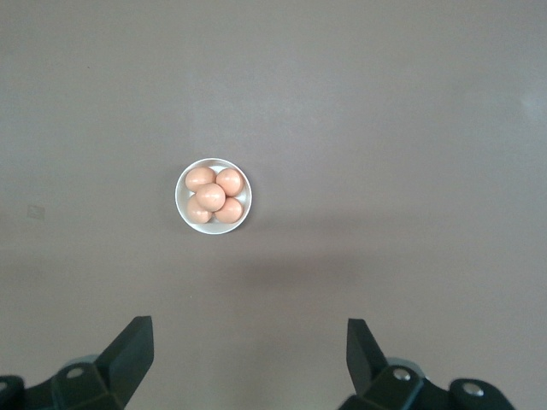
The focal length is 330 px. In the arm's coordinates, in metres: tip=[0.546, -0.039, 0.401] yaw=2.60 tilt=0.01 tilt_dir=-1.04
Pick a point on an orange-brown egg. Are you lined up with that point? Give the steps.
Orange-brown egg: at (228, 178)
Going straight down, the gripper lands at: (269, 215)
Offset right in the image ≈ -0.061 m
Offset up in the image ≈ 0.064 m
Image right, in the arm's axes = (cos(yaw), sin(yaw)) = (cos(2.60), sin(2.60)) = (-0.857, 0.516)
Image up, in the arm's axes = (-sin(yaw), cos(yaw)) = (-0.516, -0.857)
Move = offset right × image right + offset up × image up = -0.061 × (-0.857, 0.516) + 0.064 × (-0.516, -0.857) = (0.019, -0.086) m
Target = tip + move = (0.546, -0.039) + (0.019, -0.086) = (0.565, -0.125) m
Length of the move = √(0.019² + (-0.086)²) = 0.088 m
Lined up (within 0.02 m)? 0.088 ≥ 0.02, so no
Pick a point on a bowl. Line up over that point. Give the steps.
Bowl: at (214, 226)
Going straight down, the gripper lands at: (269, 215)
Offset right in the image ≈ -0.088 m
Offset up in the image ≈ -0.013 m
Image right, in the arm's axes = (cos(yaw), sin(yaw)) = (cos(2.60), sin(2.60)) = (-0.857, 0.516)
Image up, in the arm's axes = (-sin(yaw), cos(yaw)) = (-0.516, -0.857)
Move = offset right × image right + offset up × image up = -0.088 × (-0.857, 0.516) + (-0.013) × (-0.516, -0.857) = (0.082, -0.034) m
Target = tip + move = (0.546, -0.039) + (0.082, -0.034) = (0.628, -0.073) m
Length of the move = √(0.082² + (-0.034)²) = 0.089 m
Lined up before moving (within 0.02 m)? 0.089 ≥ 0.02, so no
